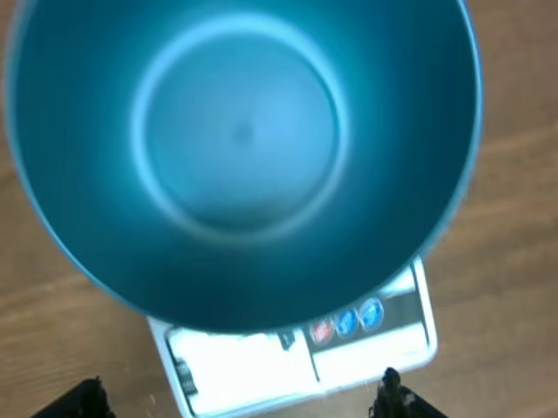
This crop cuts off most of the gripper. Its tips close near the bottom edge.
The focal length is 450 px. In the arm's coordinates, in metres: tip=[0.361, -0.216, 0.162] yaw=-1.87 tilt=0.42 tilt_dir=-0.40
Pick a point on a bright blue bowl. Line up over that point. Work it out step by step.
Bright blue bowl: at (246, 137)
Going straight down, the gripper lands at: (238, 332)
Gap right in the image ≈ 0.004 m
Gap up in the image ≈ 0.084 m
Image right, in the arm's axes = (cos(yaw), sin(yaw)) = (cos(-1.87), sin(-1.87)) = (-0.295, -0.956)
Image up, in the arm's axes = (-sin(yaw), cos(yaw)) = (0.956, -0.295)
Move = gap right * image right + gap up * image up = 0.004 * (-0.295, -0.956) + 0.084 * (0.956, -0.295) = (0.079, -0.029) m
New position = tip + move = (0.361, -0.216) + (0.079, -0.029) = (0.440, -0.245) m
Length of the move = sqrt(0.079^2 + (-0.029)^2) = 0.084 m
Lined up to begin with (within 0.02 m)? 0.084 >= 0.02, so no
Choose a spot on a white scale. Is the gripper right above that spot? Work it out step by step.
White scale: at (240, 376)
Going straight down, the gripper lands at: (238, 332)
Gap right in the image ≈ 0.003 m
Gap up in the image ≈ -0.045 m
Image right, in the arm's axes = (cos(yaw), sin(yaw)) = (cos(-1.87), sin(-1.87)) = (-0.295, -0.956)
Image up, in the arm's axes = (-sin(yaw), cos(yaw)) = (0.956, -0.295)
Move = gap right * image right + gap up * image up = 0.003 * (-0.295, -0.956) + (-0.045) * (0.956, -0.295) = (-0.044, 0.010) m
New position = tip + move = (0.361, -0.216) + (-0.044, 0.010) = (0.317, -0.206) m
Length of the move = sqrt((-0.044)^2 + 0.010^2) = 0.045 m
Lined up (within 0.02 m)? 0.045 >= 0.02, so no
